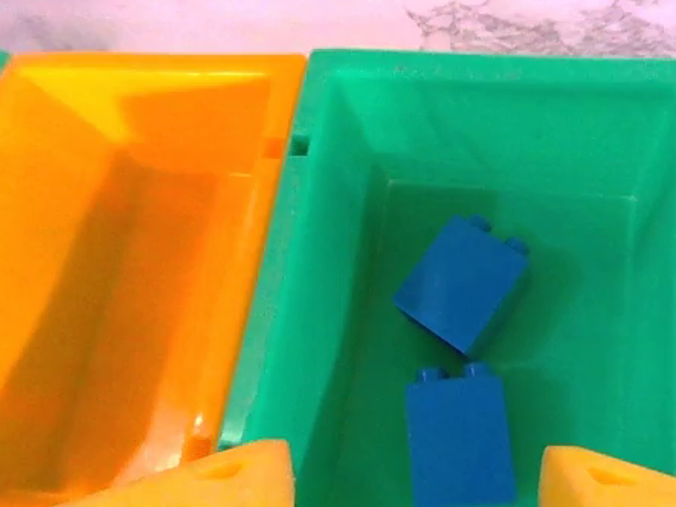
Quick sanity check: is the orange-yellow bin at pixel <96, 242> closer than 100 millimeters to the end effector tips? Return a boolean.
false

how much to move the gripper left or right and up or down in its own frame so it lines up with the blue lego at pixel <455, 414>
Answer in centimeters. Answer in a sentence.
To line the gripper up with the blue lego at pixel <455, 414> in its own frame, it should move 1.2 centimeters to the right and 5.5 centimeters down.

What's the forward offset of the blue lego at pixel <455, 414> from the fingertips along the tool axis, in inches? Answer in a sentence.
The forward offset of the blue lego at pixel <455, 414> from the gripper's fingertips along the tool axis is 3.1 inches.

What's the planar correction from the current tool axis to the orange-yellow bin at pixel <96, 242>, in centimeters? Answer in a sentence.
To center the orange-yellow bin at pixel <96, 242> on the tool axis, the gripper moves 14.3 centimeters to the left and 3.8 centimeters down.

